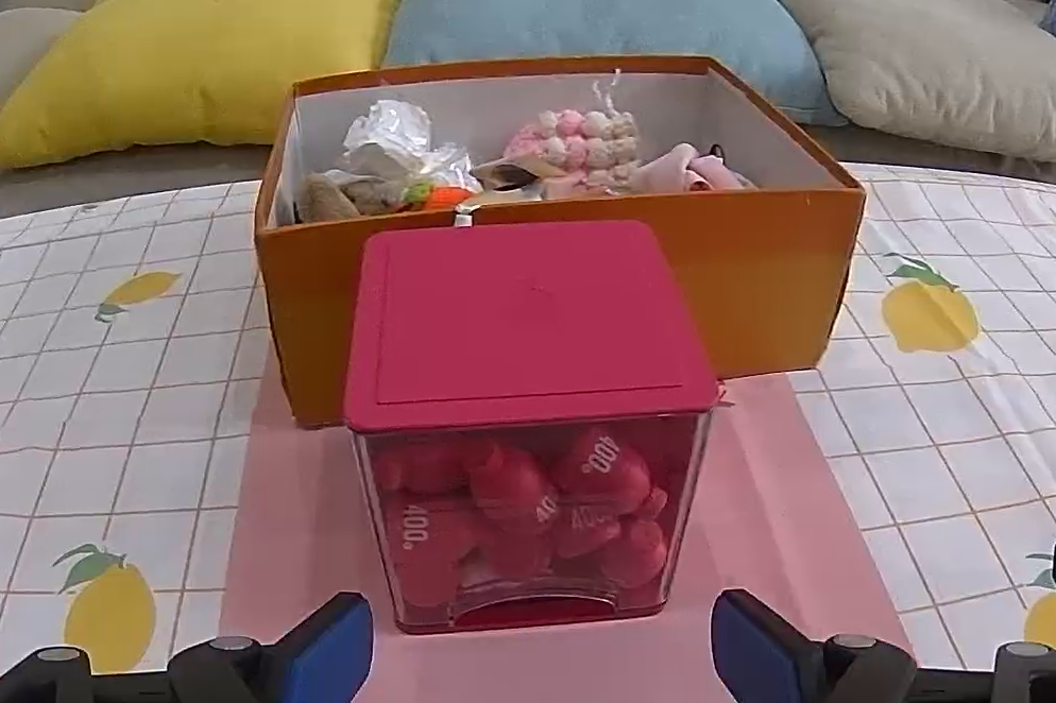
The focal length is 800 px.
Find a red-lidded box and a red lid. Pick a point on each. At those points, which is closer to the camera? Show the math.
Red-lidded box: at (529, 392), depth ≈ 24.5 cm
Red lid: at (535, 320), depth ≈ 27.1 cm
Comparison: 24.5 < 27.1
Closer: red-lidded box
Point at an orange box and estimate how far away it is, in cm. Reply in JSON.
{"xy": [760, 262], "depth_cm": 37.4}
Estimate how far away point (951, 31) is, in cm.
66.6
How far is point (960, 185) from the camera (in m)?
0.61
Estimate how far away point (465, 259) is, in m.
0.30
